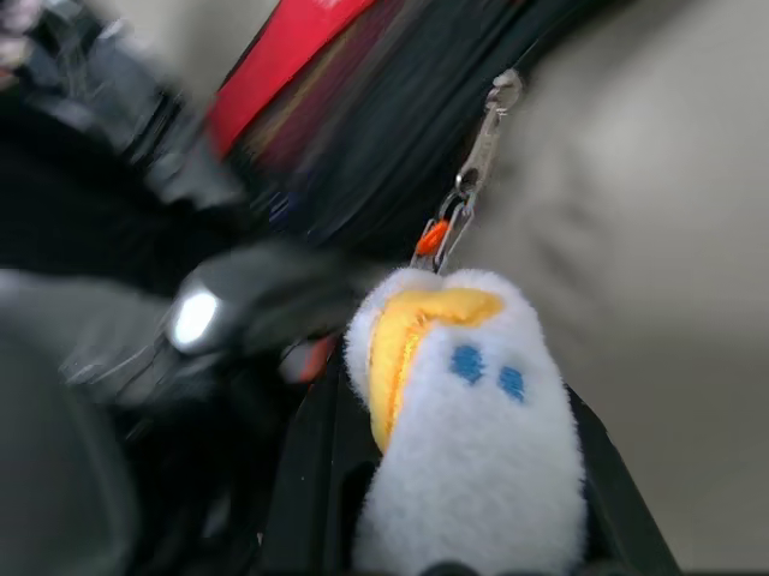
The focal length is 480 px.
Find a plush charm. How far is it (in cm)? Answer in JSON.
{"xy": [464, 420], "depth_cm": 5.8}
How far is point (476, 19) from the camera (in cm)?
14.3
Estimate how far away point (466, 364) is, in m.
0.06
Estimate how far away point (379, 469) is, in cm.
6.0
